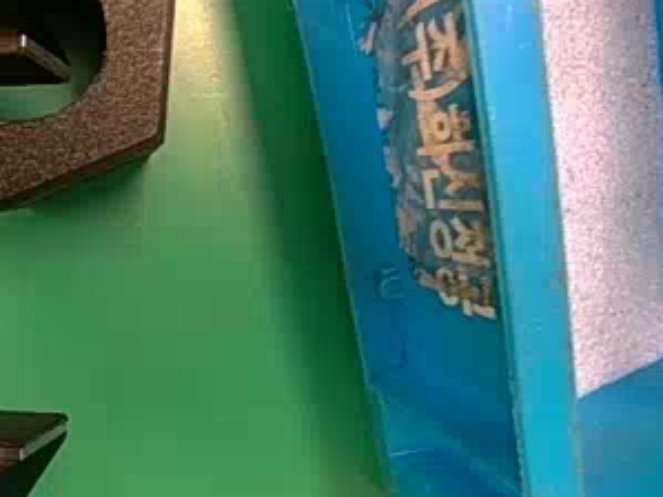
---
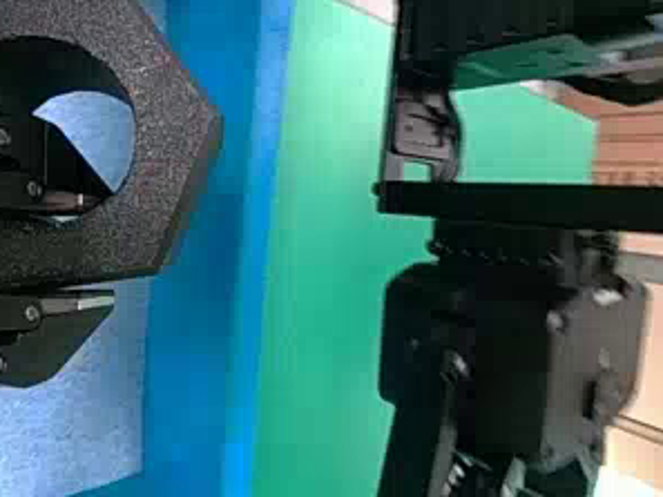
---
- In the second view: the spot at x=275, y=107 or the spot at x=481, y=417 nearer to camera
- The spot at x=481, y=417
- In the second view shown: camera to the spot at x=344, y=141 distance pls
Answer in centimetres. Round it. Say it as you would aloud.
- Forty-two centimetres
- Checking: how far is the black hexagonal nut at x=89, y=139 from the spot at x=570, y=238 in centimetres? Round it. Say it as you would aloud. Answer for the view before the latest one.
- Twenty-four centimetres
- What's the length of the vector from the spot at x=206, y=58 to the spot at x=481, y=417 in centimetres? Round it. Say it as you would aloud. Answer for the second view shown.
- Twenty-two centimetres
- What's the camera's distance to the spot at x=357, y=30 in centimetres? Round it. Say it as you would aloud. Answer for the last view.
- Forty-two centimetres
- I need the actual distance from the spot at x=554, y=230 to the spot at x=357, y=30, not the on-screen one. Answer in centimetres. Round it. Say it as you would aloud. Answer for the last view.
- Thirty-four centimetres
